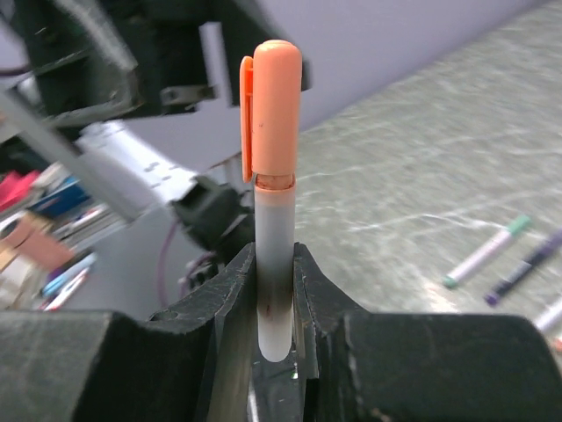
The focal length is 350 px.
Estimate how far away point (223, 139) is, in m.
0.75
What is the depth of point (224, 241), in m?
0.48
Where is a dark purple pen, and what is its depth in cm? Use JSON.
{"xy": [528, 263], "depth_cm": 36.5}
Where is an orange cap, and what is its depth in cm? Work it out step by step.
Location: (270, 76)
Opposite edges: (270, 40), (270, 175)
Span in pixels = 175 − 40 = 135 px
True span ≈ 4.0 cm
Distance = focal length × true span / span in pixels = 350 × 4.0 / 135 = 10.4 cm
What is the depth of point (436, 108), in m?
0.60
